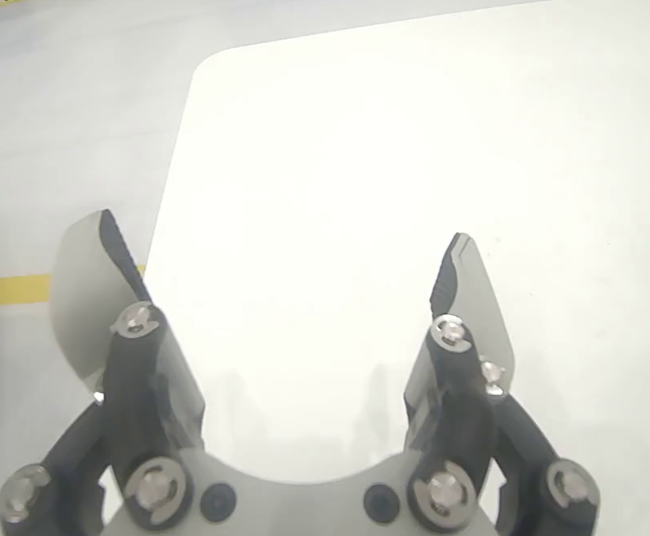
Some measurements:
In this image, the depth of the surface at column 291, row 255 is roughly 32.8 cm.
Of the surface at column 597, row 350 and the surface at column 6, row 112, the shallower in depth is the surface at column 597, row 350.
Of the surface at column 422, row 207 and the surface at column 438, row 81, the lower depth value goes to the surface at column 422, row 207.
The range from the camera to the surface at column 269, row 10 is 186.2 cm.
From where the picture was taken, the surface at column 329, row 238 is about 33.2 cm away.
